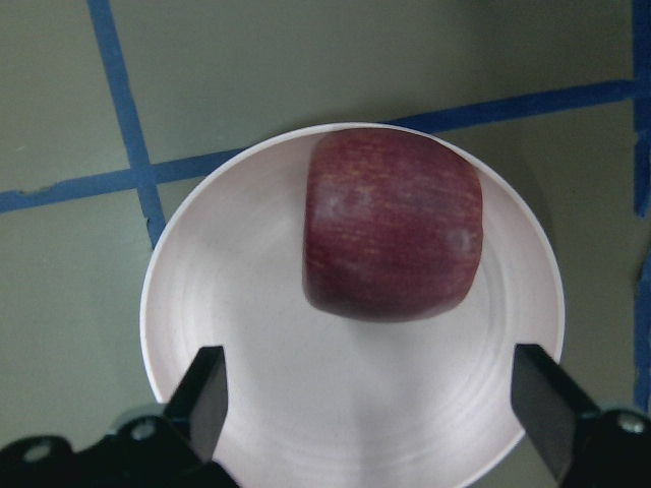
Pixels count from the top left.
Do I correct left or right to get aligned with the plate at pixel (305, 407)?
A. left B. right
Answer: A.
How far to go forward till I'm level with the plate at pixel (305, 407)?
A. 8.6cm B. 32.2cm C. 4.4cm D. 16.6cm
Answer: A.
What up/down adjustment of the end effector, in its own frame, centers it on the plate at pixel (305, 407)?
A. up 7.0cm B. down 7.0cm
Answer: B.
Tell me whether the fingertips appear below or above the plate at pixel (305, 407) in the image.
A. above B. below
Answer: A.
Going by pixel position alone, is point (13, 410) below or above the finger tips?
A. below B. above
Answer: A.
